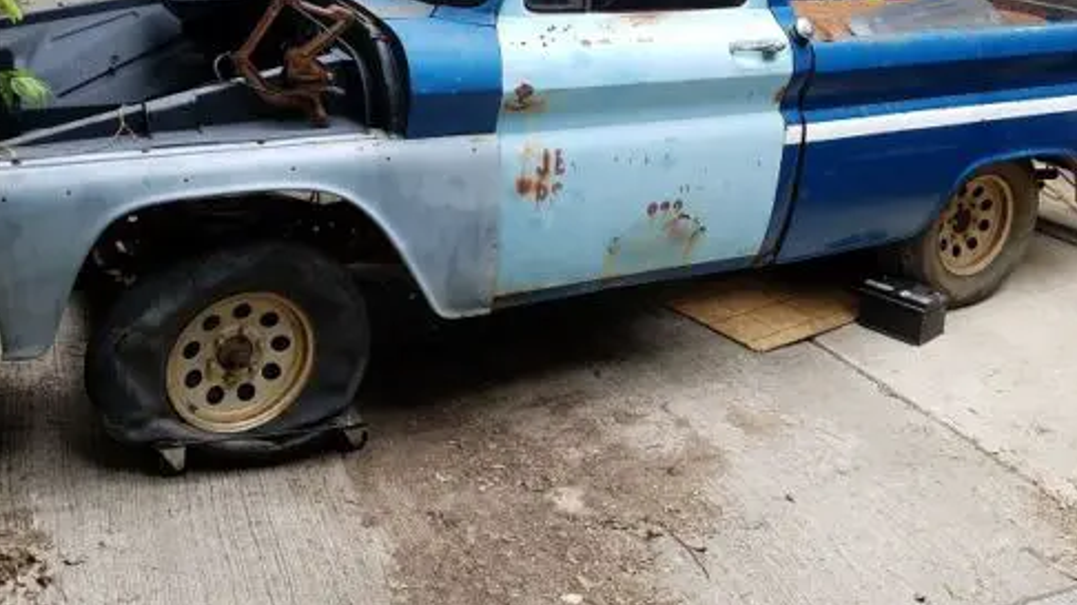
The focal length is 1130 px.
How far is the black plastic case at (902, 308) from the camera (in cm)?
490.2
